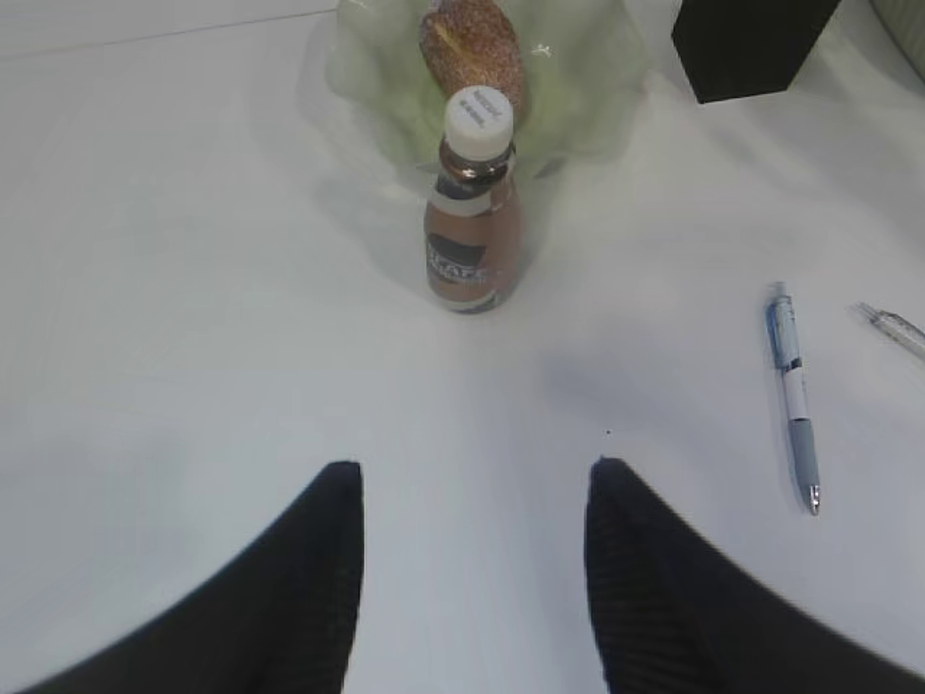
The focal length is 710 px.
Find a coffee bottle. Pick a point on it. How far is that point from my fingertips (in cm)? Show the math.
Where the fingertips would meet: at (476, 511), depth ≈ 12.0 cm
Coffee bottle: at (473, 208), depth ≈ 36.5 cm
Forward = object depth - fingertip depth = 36.5 - 12.0 = 24.5 cm
Right of the fingertips ≈ 0.3 cm
Down from the fingertips ≈ -9.1 cm
Distance = √(forward² + right² + down²) = √(24.5² + 0.3² + (-9.1)²) = 26.1 cm
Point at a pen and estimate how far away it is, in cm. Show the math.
Pixel: (782, 321)
Opposite edges: (776, 287), (814, 515)
Size in the image = √((814 - 776)² + (515 - 287)²) = 231 px
Physical size ≈ 14.8 cm
Depth = focal length · physical size / size in the image = 710 · 14.8 / 231 = 45.5 cm
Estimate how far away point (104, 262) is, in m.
0.476
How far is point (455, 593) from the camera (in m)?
0.394
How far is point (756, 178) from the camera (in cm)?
51.2
